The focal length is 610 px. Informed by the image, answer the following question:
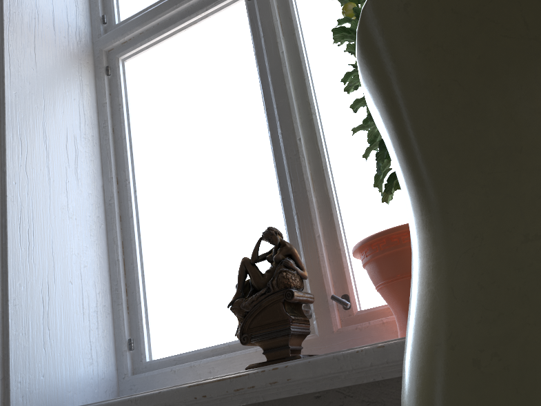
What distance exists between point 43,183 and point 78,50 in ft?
1.84

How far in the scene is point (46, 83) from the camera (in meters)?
1.88

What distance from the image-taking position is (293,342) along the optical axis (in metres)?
1.39

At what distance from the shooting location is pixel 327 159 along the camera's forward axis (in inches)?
64.0

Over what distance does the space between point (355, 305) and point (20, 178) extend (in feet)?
3.19

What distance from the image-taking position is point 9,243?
1.58 meters

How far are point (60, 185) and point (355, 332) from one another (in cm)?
96

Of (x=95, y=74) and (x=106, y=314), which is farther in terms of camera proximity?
(x=95, y=74)

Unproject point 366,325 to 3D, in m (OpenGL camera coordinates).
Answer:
(0.23, -0.29, -1.44)

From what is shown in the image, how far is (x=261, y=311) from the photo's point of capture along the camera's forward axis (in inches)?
55.1

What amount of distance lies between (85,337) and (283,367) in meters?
0.69

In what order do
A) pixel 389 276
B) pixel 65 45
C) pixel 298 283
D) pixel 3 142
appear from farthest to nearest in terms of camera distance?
pixel 65 45 > pixel 3 142 > pixel 298 283 > pixel 389 276

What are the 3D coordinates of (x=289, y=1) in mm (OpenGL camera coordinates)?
(55, 592, -1784)

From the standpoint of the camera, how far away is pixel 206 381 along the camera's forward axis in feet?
4.54

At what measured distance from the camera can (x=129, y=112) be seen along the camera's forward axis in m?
2.07

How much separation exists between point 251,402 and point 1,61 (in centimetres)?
120

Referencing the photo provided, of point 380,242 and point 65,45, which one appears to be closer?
point 380,242

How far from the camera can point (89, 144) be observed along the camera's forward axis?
1967mm

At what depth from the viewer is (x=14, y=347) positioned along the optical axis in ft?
4.93

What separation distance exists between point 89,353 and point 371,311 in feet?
2.63

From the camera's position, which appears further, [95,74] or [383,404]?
[95,74]

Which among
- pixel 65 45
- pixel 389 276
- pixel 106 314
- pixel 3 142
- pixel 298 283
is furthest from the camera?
pixel 65 45

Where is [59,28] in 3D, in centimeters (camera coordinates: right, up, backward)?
(-70, 58, -201)
